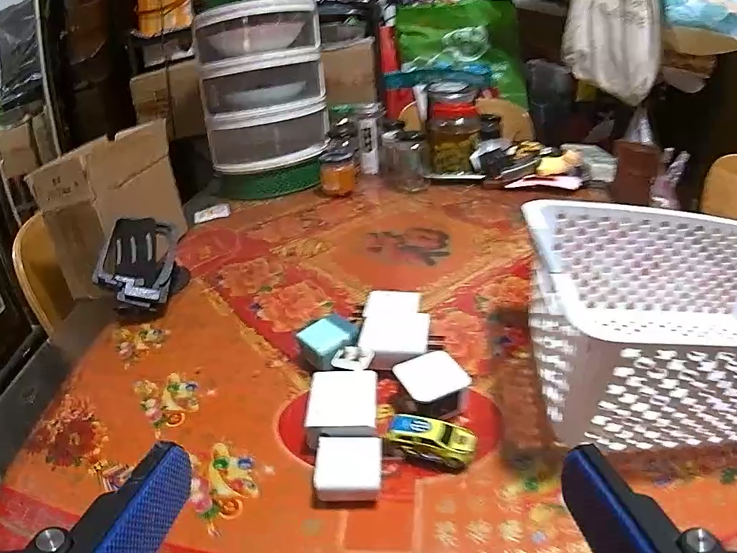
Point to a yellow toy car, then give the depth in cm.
(x=431, y=441), 29.4 centimeters
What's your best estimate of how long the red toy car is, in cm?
This image doesn't seem to have a red toy car in it.
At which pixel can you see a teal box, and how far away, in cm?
(x=327, y=340), 38.8 centimeters
